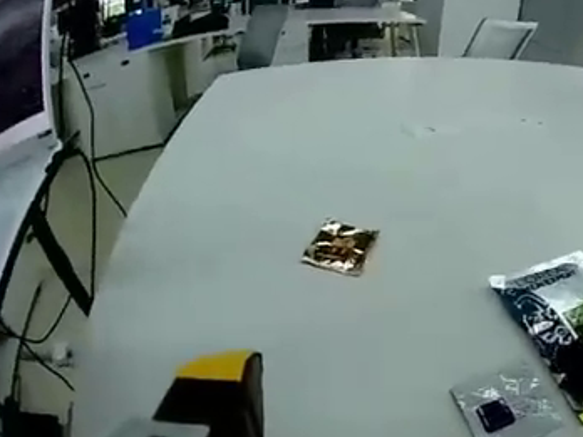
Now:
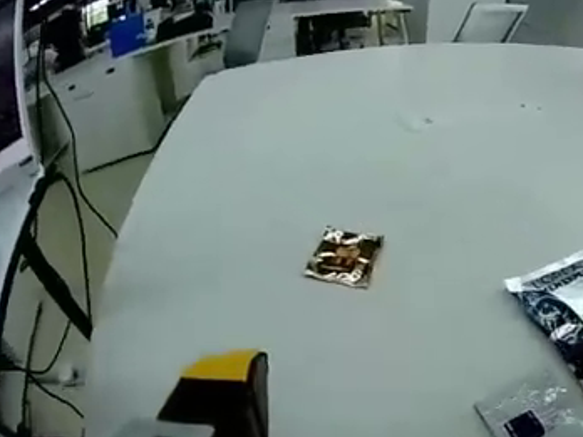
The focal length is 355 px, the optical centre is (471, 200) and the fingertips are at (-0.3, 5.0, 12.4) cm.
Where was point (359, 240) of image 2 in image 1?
[355, 232]
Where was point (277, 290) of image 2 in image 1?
[274, 278]
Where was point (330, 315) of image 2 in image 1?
[324, 301]
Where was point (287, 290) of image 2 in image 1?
[283, 277]
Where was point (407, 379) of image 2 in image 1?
[389, 362]
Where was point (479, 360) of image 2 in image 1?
[459, 349]
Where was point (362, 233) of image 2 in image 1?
[358, 227]
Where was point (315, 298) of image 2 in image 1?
[310, 285]
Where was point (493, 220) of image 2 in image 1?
[483, 222]
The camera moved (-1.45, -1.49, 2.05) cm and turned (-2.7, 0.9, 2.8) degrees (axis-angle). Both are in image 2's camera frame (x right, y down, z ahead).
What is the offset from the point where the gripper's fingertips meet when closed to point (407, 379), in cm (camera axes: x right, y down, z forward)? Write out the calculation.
In image 1: (389, 362)
Lens distortion: too large to triangulate
Depth by eye ≈ 22.9 cm
Right of the camera ≈ -4.6 cm
Down from the camera ≈ 12.9 cm
Offset = (right, down, depth) - fingertips = (-4.6, 12.9, 22.9) - (-0.3, 5.0, 12.4) = (-4.3, 7.9, 10.5) cm
If I closed now, would that point be between the fingertips? no
